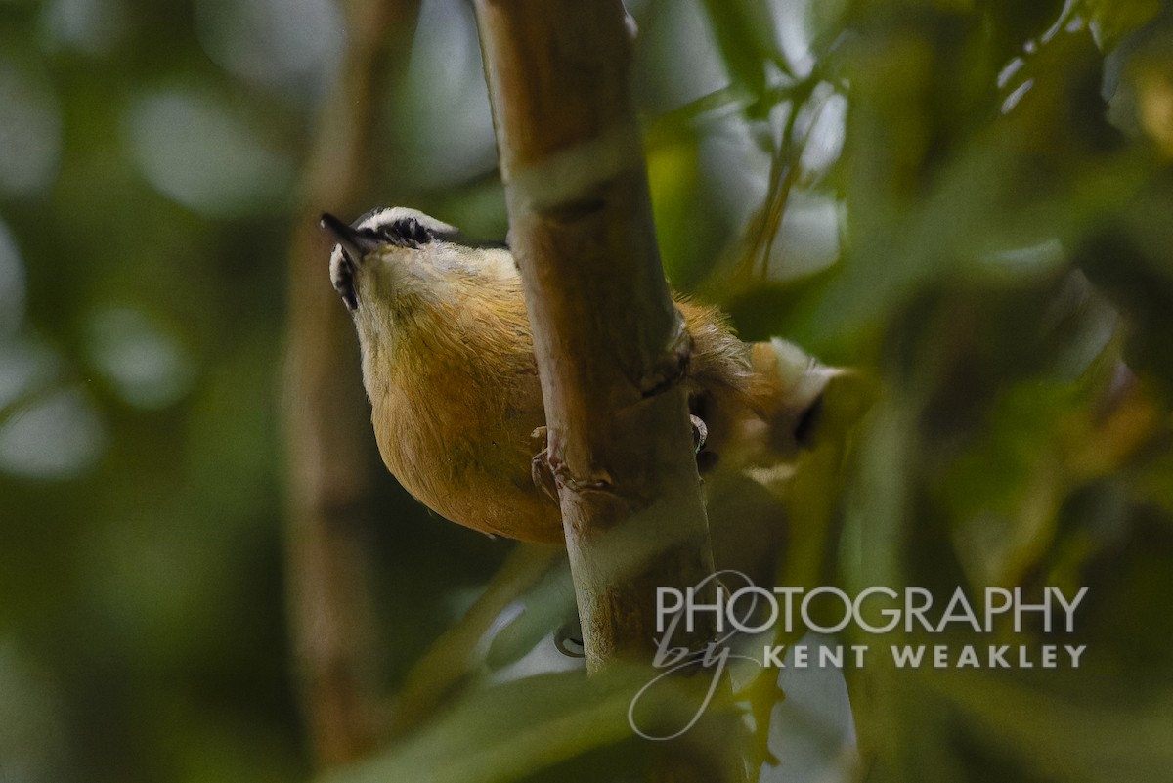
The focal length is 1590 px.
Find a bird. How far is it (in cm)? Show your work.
Pixel: (497, 386)
Edges: (359, 336), (805, 442)
Span in the image = √((805 - 359)² + (442 - 336)²) = 458 px
Physical span ≈ 7.5 cm
Depth = focal length × physical span / span in the image = 1590 × 7.5 / 458 = 26.0 cm
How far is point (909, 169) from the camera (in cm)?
21.8
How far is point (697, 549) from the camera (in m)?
0.22
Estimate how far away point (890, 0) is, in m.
0.22
